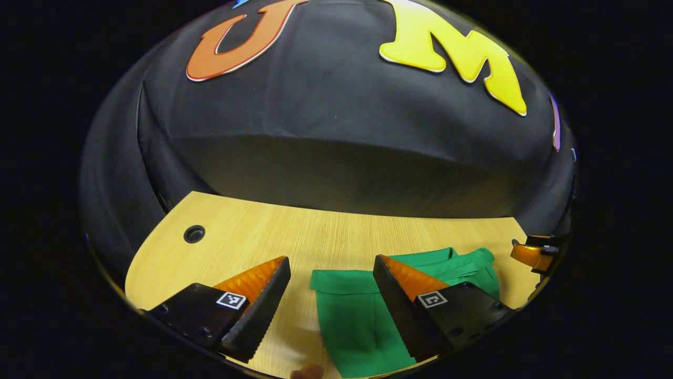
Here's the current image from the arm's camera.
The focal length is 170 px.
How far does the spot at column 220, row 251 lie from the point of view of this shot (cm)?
23.2 centimetres
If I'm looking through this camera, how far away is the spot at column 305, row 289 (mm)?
207 millimetres
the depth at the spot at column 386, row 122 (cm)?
22.9 centimetres
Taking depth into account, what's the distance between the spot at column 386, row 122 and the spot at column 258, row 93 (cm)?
21.4 centimetres
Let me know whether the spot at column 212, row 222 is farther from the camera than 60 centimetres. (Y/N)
N
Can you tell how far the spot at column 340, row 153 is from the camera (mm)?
268 millimetres
